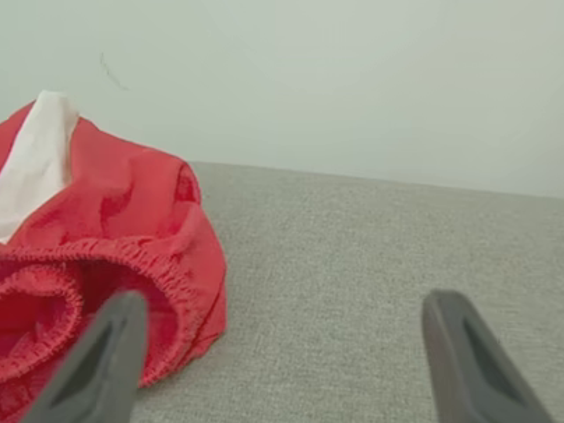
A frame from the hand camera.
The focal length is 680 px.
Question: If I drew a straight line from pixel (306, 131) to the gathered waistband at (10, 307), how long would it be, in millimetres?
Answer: 428 mm

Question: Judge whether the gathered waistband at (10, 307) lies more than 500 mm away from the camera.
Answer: no

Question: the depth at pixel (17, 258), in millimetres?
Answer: 261 mm

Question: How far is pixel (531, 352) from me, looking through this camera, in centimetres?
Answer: 29.0 cm

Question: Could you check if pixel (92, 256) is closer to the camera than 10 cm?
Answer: no

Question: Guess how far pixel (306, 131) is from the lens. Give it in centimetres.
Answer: 65.0 cm

